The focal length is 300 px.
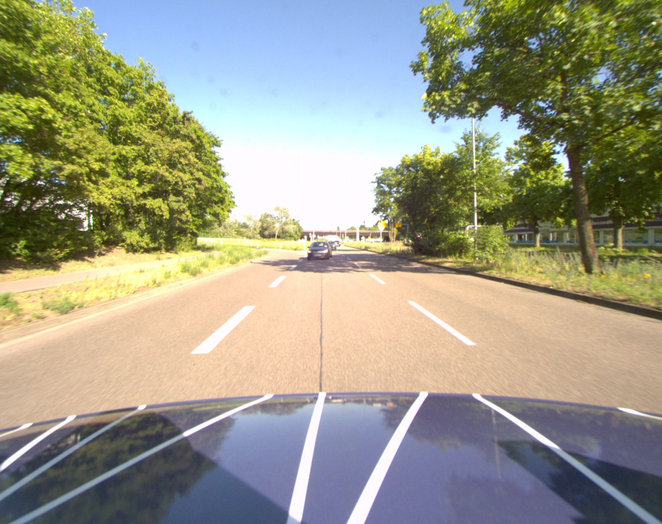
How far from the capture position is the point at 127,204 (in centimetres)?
1781

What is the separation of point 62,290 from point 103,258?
7.74 m

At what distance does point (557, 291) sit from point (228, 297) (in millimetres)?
8952

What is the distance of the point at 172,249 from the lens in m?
21.8

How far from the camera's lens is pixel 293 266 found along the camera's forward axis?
744 inches

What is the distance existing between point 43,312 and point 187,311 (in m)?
2.67

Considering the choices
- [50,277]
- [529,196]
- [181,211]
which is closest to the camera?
[50,277]

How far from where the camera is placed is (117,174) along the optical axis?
17074 mm

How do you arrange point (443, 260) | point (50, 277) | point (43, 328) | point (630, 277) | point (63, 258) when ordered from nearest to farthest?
point (43, 328)
point (630, 277)
point (50, 277)
point (63, 258)
point (443, 260)

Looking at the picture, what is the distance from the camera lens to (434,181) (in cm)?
1962

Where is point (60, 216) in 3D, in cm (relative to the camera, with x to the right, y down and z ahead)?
(-1139, -192, 1219)

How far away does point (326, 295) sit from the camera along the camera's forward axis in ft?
29.6

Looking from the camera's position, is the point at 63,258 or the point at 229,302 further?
the point at 63,258

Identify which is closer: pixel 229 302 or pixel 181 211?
pixel 229 302

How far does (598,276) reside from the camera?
9.03 metres

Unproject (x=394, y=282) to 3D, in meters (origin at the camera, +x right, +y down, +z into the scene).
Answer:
(2.28, 0.72, 10.95)

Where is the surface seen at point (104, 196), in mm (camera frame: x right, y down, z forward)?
(-9969, -2889, 12737)

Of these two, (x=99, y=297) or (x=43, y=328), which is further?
(x=99, y=297)

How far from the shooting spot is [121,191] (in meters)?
13.3

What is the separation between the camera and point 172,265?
14970 millimetres

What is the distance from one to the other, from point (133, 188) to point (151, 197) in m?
3.29

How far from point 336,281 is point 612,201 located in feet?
99.9

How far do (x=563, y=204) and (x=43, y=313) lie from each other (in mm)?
40231
